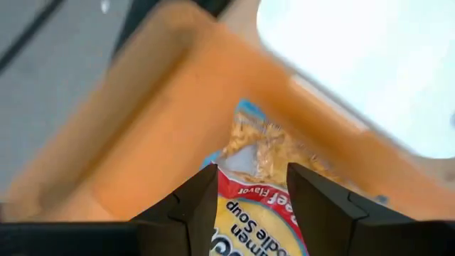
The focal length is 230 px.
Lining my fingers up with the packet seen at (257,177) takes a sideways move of 1.0 cm right.
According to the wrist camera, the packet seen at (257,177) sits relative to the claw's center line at 3.3 cm down.
